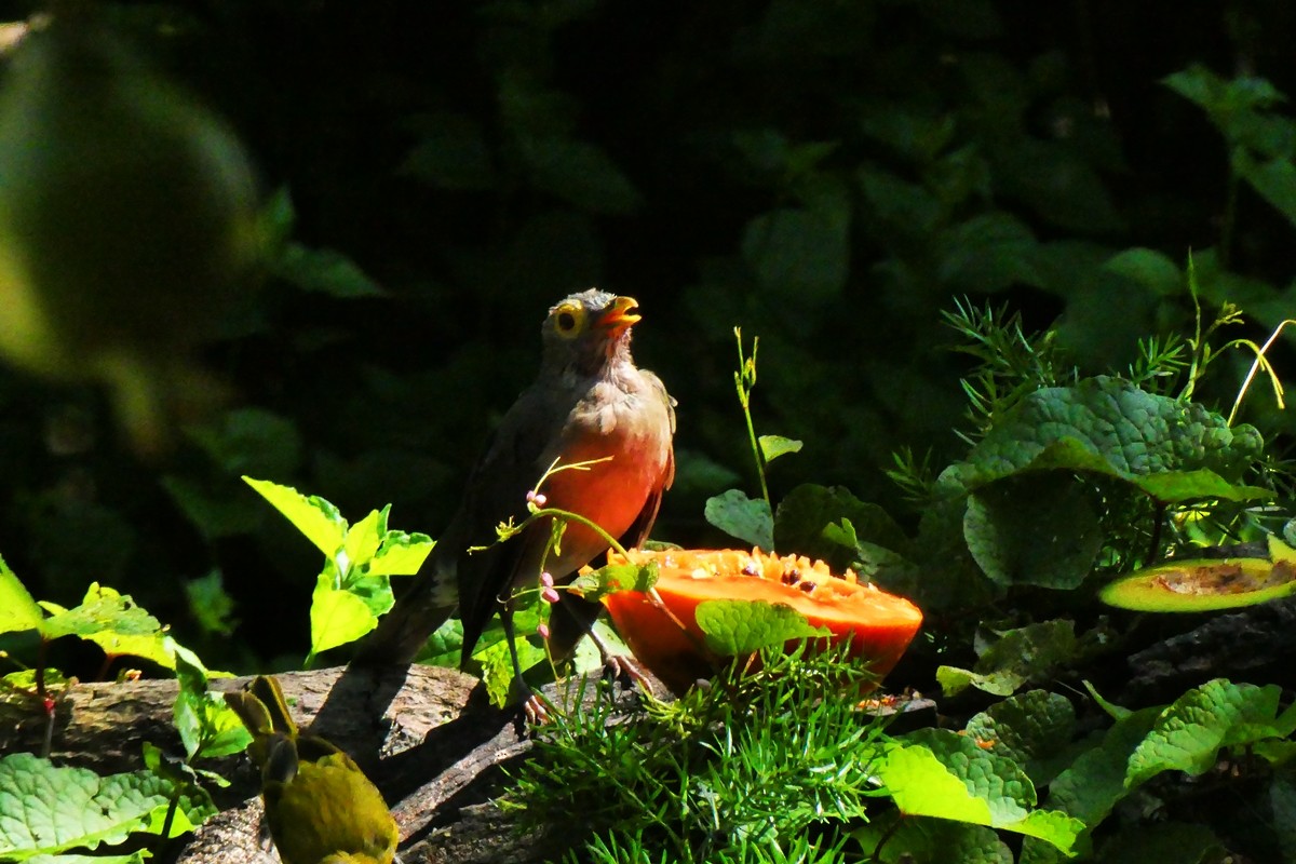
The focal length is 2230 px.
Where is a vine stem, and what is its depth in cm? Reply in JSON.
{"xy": [621, 551], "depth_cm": 100.9}
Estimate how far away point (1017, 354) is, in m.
1.20
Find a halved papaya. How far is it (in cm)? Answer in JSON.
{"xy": [753, 580], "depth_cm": 101.1}
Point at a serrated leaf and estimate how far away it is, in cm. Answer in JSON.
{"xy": [1116, 443], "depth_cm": 106.8}
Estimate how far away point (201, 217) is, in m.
0.67
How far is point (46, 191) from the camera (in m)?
0.65
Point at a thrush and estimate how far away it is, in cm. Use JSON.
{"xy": [521, 453], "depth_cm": 124.4}
